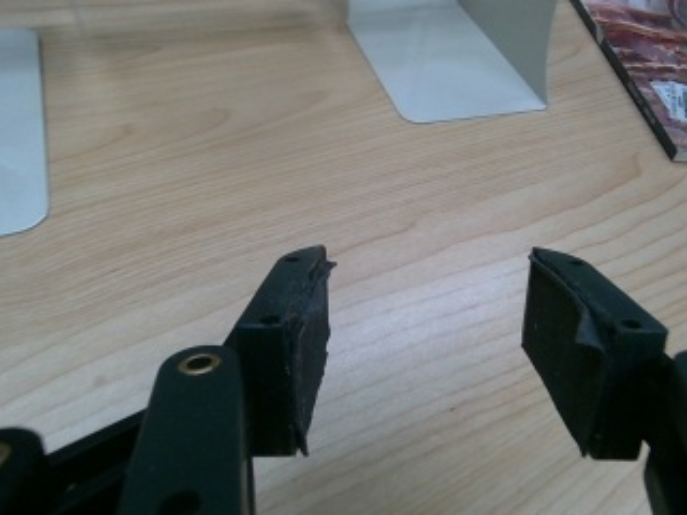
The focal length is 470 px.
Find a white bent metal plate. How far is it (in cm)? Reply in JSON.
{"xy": [449, 80], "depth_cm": 25.9}
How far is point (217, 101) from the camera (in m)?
0.221
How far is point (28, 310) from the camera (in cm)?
14.7
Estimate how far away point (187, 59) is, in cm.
23.9
